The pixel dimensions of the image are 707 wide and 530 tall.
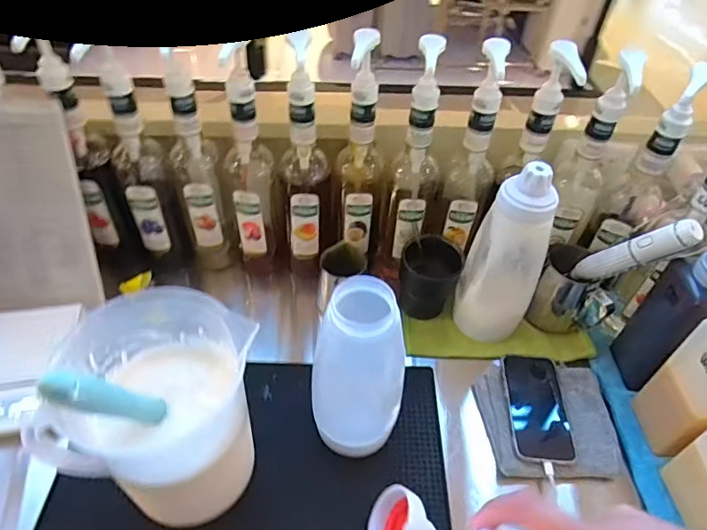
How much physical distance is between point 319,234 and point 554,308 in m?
0.37

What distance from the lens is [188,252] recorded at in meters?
0.80

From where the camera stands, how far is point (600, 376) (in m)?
0.69

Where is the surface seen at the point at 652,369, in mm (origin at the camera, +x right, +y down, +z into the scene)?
(374, 131, 626)

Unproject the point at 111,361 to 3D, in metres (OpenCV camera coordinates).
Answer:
(-0.244, 0.097, 0.504)

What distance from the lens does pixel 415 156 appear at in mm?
670

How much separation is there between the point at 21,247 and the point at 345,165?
1.514 ft

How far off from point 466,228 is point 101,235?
535mm

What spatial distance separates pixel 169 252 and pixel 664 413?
0.72 m

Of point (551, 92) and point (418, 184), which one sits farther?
point (418, 184)

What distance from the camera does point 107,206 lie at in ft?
2.33

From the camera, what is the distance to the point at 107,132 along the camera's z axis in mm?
677

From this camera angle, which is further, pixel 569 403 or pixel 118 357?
pixel 569 403

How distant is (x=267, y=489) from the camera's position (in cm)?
63.1

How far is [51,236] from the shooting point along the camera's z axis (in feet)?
2.18

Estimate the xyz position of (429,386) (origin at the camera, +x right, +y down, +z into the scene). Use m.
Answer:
(0.102, 0.163, 0.671)

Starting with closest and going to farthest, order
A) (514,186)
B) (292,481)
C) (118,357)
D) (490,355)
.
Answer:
(118,357)
(514,186)
(292,481)
(490,355)

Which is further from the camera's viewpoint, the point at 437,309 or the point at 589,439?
the point at 437,309

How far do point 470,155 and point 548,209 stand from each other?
14.2 cm

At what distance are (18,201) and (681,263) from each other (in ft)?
2.78

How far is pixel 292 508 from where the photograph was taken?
0.63 metres

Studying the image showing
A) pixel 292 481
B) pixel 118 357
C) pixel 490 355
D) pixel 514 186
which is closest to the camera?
pixel 118 357

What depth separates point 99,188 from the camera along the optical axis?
691 millimetres
